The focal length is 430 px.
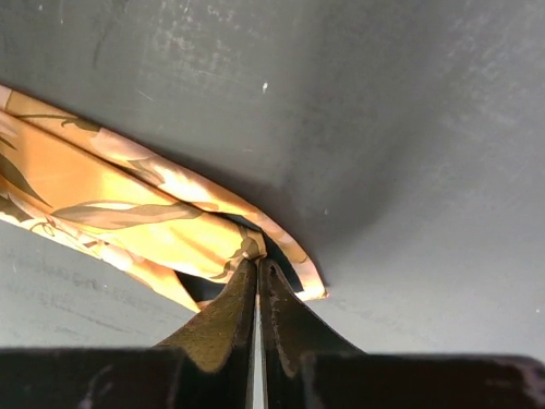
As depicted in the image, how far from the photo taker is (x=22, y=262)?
0.177 m

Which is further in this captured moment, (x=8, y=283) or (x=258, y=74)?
(x=8, y=283)

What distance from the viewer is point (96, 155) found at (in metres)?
0.122

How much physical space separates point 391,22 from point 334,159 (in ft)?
0.123

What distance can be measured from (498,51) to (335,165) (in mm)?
45

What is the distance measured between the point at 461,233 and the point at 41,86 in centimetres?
12.4

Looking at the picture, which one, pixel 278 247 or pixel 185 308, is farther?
pixel 185 308

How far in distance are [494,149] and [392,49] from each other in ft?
0.121

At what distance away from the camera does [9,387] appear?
32 millimetres

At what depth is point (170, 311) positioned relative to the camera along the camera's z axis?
7.30 inches

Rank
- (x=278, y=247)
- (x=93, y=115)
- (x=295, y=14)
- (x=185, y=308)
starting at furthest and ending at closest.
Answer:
1. (x=185, y=308)
2. (x=278, y=247)
3. (x=93, y=115)
4. (x=295, y=14)

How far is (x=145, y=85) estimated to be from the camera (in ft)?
0.351

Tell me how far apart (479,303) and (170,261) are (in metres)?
0.107

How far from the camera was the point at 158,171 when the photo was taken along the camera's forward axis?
0.122 metres

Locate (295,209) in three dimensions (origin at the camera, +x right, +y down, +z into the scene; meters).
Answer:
(0.007, 0.002, 0.129)

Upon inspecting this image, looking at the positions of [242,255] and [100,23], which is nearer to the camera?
[100,23]

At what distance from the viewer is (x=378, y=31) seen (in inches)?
3.50

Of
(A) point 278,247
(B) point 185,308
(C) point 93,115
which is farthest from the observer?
(B) point 185,308

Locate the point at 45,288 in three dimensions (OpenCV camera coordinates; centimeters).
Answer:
(-10.2, 3.8, 18.9)

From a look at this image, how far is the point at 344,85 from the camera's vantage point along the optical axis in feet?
0.323

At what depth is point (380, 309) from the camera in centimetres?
15.9

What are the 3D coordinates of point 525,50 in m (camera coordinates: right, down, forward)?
(0.052, -0.031, 0.087)

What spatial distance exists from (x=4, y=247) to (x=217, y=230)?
9.8 centimetres
